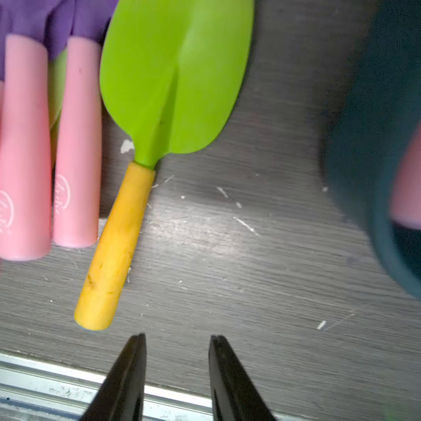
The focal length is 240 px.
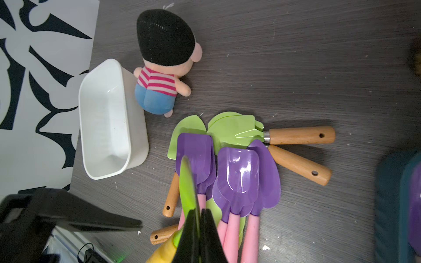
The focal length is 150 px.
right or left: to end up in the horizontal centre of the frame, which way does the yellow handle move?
Left
